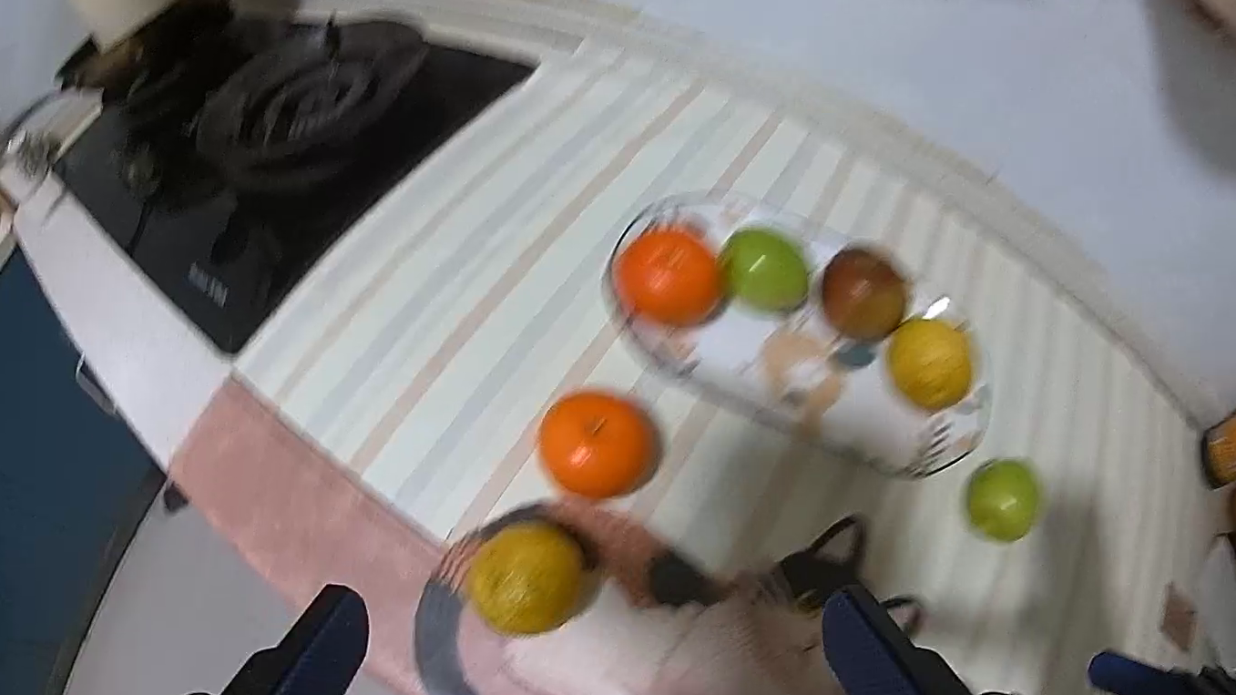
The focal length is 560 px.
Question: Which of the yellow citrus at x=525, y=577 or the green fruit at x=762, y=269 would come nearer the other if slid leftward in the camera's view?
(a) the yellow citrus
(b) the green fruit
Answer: b

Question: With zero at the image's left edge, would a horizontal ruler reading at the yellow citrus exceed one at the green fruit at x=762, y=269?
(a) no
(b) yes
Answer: a

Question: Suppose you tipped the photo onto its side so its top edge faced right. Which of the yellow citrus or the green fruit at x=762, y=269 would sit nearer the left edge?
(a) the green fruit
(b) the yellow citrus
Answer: b

